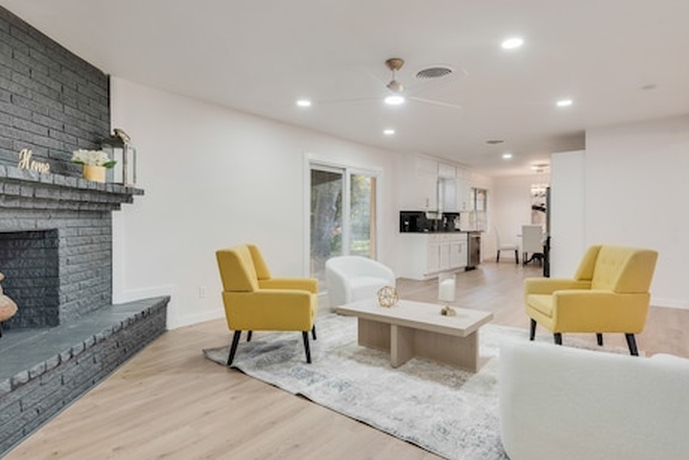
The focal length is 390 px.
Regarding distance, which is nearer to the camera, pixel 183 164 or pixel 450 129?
pixel 183 164

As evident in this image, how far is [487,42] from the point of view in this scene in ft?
8.86

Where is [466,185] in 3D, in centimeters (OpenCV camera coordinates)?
(287, -106, 906)

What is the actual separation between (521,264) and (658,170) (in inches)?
202

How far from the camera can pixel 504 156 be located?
25.0 ft

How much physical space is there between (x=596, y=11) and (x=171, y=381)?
362cm

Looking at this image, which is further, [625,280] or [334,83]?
[334,83]

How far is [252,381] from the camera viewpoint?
2.76 metres

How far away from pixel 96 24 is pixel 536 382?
327 centimetres

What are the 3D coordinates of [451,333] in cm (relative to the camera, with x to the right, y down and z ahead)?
(72, 68, 260)

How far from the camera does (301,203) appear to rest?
17.7 feet

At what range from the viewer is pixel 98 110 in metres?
3.49

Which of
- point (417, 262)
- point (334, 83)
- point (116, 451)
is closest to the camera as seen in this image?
point (116, 451)

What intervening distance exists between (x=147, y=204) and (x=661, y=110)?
18.6 feet

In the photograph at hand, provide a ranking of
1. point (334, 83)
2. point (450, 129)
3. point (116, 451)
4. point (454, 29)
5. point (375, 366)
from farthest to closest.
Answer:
point (450, 129) > point (334, 83) > point (375, 366) > point (454, 29) > point (116, 451)

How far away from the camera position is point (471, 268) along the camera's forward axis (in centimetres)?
876

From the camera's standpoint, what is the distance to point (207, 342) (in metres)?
3.59

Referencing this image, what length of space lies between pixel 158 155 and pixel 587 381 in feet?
12.9

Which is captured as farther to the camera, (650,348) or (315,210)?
(315,210)

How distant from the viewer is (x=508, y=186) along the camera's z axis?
11293 millimetres

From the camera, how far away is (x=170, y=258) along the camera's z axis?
4054mm

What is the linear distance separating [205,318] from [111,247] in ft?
4.04

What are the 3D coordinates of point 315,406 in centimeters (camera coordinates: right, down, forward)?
(-17, 106, 239)
